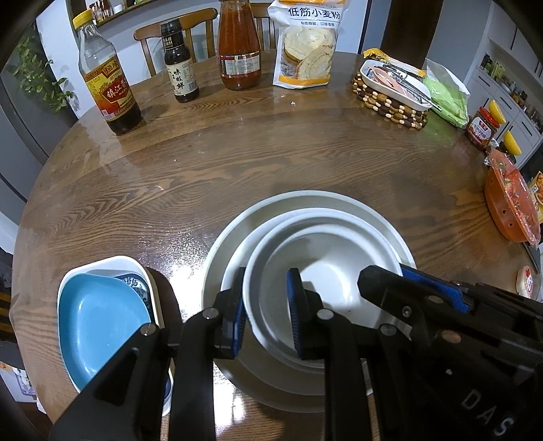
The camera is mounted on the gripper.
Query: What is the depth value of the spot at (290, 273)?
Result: About 0.112m.
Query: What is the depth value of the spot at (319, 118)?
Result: About 0.270m.
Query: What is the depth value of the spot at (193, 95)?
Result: About 0.292m.
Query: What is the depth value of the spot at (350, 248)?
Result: About 0.119m.
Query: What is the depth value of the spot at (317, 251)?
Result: About 0.130m.
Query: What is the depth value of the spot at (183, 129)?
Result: About 0.260m.
